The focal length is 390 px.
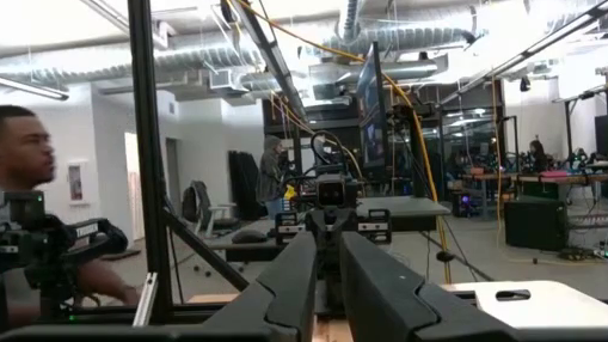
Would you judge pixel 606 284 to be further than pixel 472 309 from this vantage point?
Yes

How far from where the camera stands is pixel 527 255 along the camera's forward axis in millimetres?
3914

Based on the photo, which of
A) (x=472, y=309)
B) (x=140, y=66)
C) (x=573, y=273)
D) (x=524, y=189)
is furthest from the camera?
(x=524, y=189)

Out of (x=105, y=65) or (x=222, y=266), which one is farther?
(x=105, y=65)

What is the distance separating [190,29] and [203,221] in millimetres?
2271

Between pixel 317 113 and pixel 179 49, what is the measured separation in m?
1.79

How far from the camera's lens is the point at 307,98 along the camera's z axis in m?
4.93

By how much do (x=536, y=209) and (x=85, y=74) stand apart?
5.04m

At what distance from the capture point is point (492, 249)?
14.001 feet

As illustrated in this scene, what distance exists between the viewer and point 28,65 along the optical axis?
4134 millimetres

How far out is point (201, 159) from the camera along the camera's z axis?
16.960ft

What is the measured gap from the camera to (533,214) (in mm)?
4103

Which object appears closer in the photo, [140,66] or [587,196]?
[140,66]

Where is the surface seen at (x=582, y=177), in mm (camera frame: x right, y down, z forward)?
(2929, 71, 4112)

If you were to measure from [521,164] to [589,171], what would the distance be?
821 millimetres

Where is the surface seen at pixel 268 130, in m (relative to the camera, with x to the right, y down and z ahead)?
(-0.463, -0.512, 5.024)

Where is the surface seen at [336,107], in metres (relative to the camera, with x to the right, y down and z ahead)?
(0.404, -0.802, 4.940)

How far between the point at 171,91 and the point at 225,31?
1.65 metres

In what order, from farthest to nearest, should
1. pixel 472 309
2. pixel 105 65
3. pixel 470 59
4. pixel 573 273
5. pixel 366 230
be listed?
pixel 470 59 → pixel 105 65 → pixel 573 273 → pixel 366 230 → pixel 472 309

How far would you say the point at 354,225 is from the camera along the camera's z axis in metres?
0.61

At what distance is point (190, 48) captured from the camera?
4024 millimetres

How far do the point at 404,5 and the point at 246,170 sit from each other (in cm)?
259.0

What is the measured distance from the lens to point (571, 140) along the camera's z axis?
475.1cm
